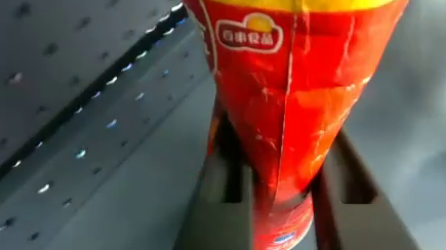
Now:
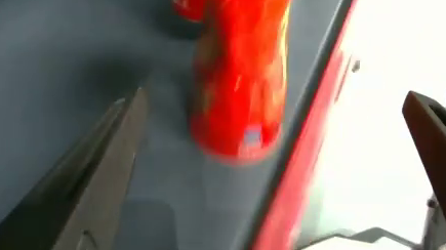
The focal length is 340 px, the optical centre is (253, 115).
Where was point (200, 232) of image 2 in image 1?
out of view
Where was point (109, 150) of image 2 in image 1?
on the gripper
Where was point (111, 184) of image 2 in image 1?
on the gripper
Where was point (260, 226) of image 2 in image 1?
out of view
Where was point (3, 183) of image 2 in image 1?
out of view
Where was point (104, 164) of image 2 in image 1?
on the gripper
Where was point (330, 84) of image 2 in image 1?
out of view
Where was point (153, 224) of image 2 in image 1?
out of view
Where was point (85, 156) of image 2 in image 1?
on the gripper
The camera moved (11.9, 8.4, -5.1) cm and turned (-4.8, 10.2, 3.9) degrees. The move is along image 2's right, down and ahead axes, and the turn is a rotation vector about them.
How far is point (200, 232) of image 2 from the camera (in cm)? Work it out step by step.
Match in image 1: out of view, so can't triangulate
Depth ≈ 20.4 cm
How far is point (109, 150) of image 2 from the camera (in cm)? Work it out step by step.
Match in image 1: it moves with the camera, so can't triangulate
Depth ≈ 9.4 cm
